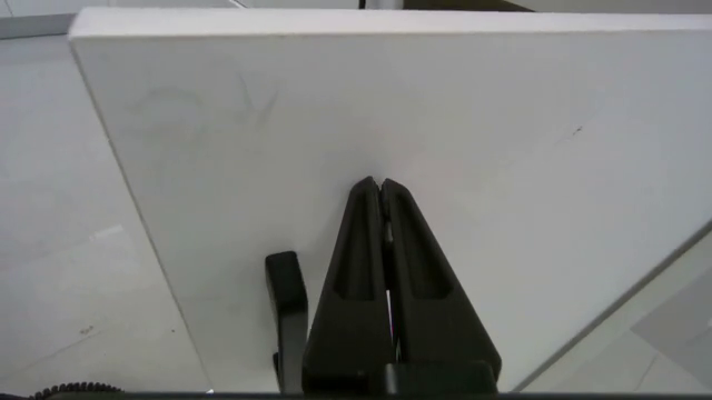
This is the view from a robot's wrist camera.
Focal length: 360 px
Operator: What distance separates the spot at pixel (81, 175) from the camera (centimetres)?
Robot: 102.6 centimetres
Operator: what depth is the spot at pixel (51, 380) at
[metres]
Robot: 0.655 metres
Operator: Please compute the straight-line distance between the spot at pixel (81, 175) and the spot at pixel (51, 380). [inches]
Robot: 23.4 inches
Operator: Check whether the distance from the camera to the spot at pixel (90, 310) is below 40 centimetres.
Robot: No
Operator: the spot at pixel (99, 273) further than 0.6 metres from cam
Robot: Yes
